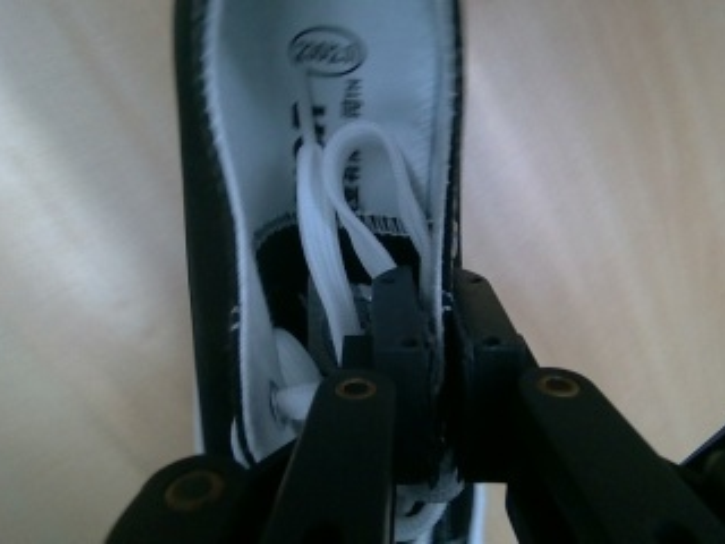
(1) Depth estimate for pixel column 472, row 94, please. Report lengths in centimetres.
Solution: It's roughly 19.6 cm from the lens.
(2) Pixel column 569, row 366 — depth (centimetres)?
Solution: About 23.3 cm.
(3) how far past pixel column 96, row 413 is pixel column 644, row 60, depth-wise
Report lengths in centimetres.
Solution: Around 3.1 cm deeper.
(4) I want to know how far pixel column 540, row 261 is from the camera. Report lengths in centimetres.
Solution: About 21.8 cm.
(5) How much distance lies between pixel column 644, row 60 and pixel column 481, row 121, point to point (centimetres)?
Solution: Around 8.5 cm, point to point.
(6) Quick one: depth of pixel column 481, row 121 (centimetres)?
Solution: Close to 19.9 cm.
